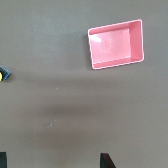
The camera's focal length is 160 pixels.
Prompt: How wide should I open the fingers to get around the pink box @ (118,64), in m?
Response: Probably around 0.151 meters.

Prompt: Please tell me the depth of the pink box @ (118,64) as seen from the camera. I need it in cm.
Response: 45.4 centimeters from the camera.

